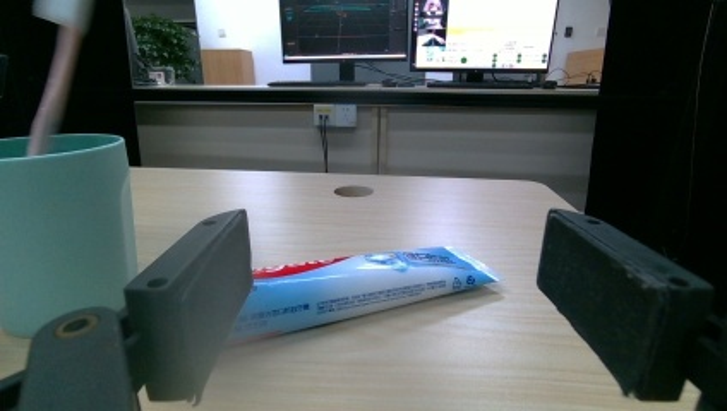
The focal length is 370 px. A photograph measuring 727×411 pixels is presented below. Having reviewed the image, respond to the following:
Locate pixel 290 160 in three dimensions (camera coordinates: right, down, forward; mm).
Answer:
(-293, -182, 1516)

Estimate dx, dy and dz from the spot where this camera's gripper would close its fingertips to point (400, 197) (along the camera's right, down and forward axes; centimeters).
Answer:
(3.5, -1.5, 32.7)

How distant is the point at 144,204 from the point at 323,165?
1.113 metres

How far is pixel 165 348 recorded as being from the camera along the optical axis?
0.064 meters

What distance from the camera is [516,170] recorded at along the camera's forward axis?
1448mm

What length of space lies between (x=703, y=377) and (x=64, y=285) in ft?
0.831

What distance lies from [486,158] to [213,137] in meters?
1.090

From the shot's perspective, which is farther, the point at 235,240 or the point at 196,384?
the point at 235,240

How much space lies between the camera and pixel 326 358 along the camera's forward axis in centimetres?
18.8

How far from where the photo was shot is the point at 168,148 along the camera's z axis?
1.536 meters

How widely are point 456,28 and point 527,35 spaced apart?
28.3 centimetres

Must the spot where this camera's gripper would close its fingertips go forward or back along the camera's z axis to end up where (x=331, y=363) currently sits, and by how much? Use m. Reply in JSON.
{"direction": "forward", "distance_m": 0.072}

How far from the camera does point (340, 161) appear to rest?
4.956 feet

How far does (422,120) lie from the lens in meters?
1.425

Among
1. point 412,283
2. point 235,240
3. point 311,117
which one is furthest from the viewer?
point 311,117

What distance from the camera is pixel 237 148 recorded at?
1.516m

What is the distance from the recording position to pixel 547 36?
1.484 m

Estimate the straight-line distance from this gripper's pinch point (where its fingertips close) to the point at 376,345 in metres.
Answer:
0.110

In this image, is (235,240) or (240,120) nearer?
(235,240)

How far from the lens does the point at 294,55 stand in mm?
1760

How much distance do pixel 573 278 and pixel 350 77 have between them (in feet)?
6.131

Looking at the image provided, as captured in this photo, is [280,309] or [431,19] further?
[431,19]

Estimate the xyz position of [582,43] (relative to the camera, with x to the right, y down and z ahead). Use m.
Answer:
(1.476, -1.087, 2.488)

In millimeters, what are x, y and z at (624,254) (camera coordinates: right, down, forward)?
(50, 9, 70)

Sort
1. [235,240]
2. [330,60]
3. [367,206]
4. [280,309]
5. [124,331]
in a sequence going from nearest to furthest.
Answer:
[124,331] < [235,240] < [280,309] < [367,206] < [330,60]

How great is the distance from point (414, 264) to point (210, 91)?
44.50 inches

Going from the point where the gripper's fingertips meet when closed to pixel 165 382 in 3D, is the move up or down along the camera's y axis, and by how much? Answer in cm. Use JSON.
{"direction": "down", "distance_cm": 2.5}
